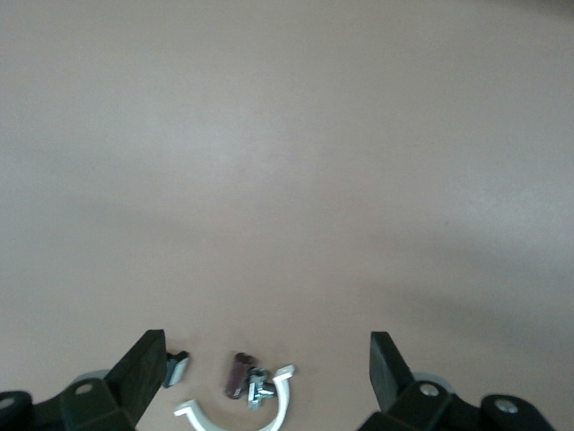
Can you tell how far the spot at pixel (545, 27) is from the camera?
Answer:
Around 43.5 centimeters
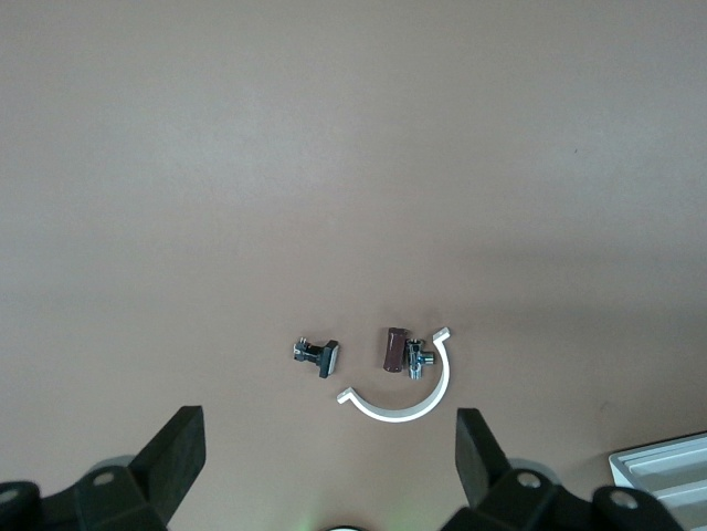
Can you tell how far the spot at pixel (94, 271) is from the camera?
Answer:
Around 65.8 centimeters
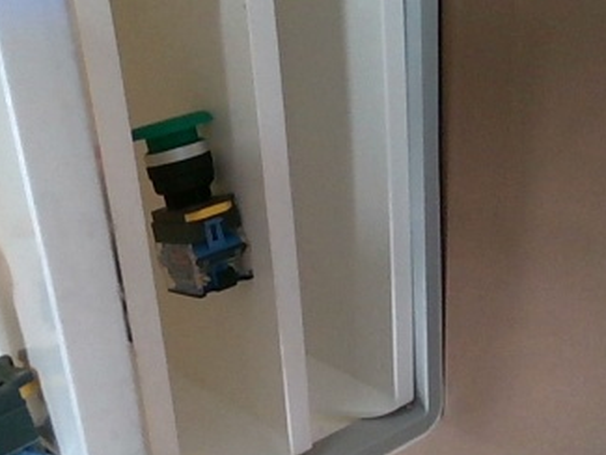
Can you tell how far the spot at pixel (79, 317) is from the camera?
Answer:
Around 12.8 centimeters
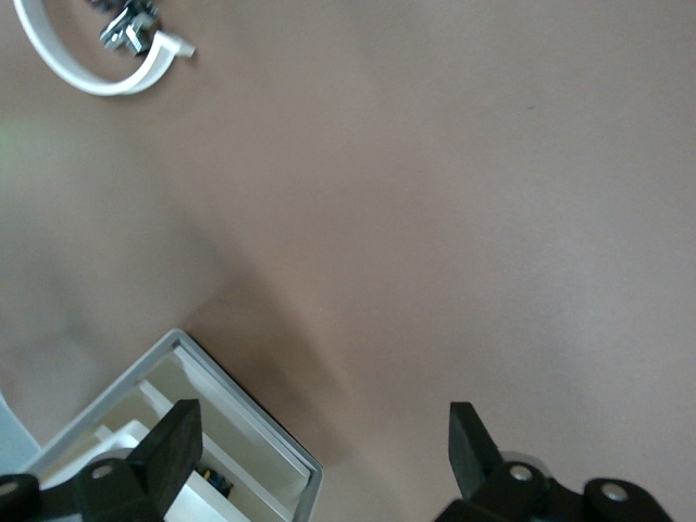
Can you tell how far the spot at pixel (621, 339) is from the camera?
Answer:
Around 39.8 centimeters
